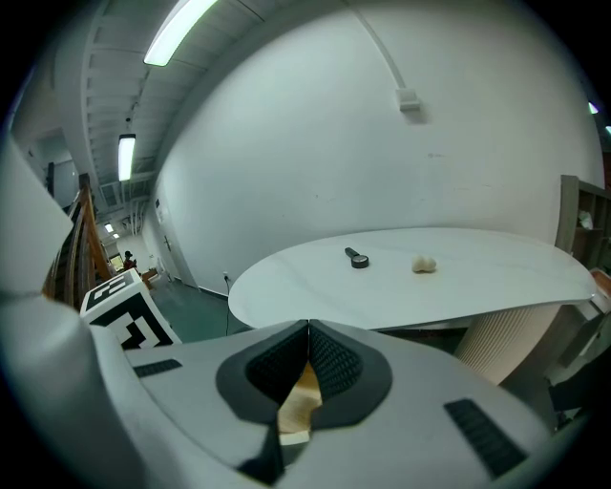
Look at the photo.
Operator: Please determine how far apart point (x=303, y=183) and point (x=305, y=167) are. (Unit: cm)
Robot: The distance is about 8.9 centimetres.
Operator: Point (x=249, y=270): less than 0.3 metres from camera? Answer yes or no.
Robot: no
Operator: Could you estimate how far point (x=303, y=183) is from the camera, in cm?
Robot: 75.8 centimetres.
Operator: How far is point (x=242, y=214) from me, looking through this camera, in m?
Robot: Roughly 1.046 metres from the viewpoint.
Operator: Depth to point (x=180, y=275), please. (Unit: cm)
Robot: About 257.9 centimetres from the camera.
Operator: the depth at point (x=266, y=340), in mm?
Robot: That's 73 millimetres.
